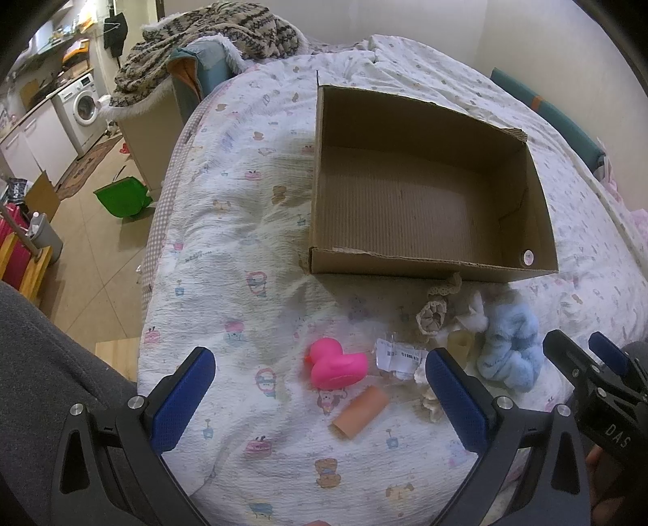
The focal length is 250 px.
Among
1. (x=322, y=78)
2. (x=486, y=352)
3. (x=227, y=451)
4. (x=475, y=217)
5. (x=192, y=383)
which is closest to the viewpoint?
(x=192, y=383)

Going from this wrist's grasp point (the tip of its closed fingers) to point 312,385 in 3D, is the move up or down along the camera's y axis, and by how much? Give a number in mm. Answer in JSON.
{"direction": "down", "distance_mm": 58}

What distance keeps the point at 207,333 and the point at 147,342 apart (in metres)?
0.066

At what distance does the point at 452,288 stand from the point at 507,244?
0.547 ft

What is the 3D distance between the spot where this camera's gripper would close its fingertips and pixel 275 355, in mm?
101

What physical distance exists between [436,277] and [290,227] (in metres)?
0.174

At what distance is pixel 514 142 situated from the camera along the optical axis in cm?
22.1

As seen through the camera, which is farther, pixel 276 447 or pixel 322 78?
pixel 322 78

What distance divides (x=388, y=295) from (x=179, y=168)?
14.19 inches

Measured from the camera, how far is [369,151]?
1.001 ft

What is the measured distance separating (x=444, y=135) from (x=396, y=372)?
0.926ft

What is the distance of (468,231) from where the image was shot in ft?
0.959

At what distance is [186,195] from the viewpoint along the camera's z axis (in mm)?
291

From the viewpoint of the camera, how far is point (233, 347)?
0.219m

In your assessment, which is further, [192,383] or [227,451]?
[227,451]

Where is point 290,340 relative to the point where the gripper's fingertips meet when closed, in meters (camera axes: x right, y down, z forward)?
(-0.028, 0.024, 0.088)

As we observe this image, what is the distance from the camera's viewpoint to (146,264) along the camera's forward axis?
0.307 meters

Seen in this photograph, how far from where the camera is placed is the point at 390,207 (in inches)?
11.48

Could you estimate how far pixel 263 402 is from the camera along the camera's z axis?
19.0 cm

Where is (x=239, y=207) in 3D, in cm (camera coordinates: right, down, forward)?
(-10.5, -8.8, 30.1)

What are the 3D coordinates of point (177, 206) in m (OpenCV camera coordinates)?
(-0.196, -0.095, 0.291)

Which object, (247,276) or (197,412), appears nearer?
(197,412)

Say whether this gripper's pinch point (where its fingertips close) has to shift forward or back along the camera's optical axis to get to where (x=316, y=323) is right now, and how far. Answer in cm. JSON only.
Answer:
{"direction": "forward", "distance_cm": 9.7}

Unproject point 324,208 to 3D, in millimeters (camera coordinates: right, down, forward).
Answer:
(4, -79, 287)

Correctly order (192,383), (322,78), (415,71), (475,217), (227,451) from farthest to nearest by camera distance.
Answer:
(415,71), (322,78), (475,217), (227,451), (192,383)

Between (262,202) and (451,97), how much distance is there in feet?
2.832

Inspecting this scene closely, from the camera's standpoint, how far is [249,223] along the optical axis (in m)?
0.297
